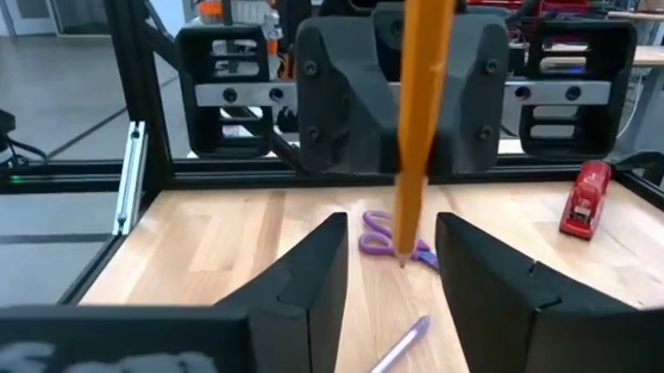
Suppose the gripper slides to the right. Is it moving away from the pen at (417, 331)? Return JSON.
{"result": false}

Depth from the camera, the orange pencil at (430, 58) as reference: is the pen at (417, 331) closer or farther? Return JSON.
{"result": "farther"}

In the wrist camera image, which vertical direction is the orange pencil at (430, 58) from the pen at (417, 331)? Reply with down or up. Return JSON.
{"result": "up"}

